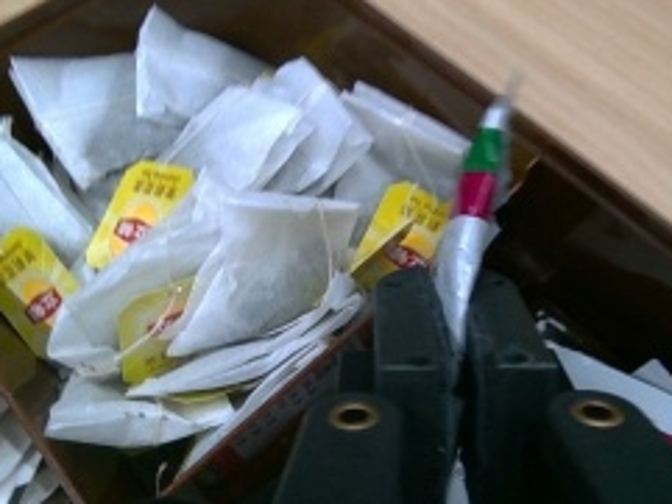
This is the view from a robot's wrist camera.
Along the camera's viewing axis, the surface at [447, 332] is 3.5 inches out.
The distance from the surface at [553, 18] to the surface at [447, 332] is 8.0 inches.
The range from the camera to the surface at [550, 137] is 5.5 inches.
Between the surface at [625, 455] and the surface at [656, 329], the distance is 3.8 inches.
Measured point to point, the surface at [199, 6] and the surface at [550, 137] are 4.7 inches apart.
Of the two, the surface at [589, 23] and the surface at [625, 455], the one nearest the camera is the surface at [625, 455].
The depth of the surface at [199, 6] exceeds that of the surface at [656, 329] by 2.1 inches.
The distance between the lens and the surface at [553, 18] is 9.7 inches.
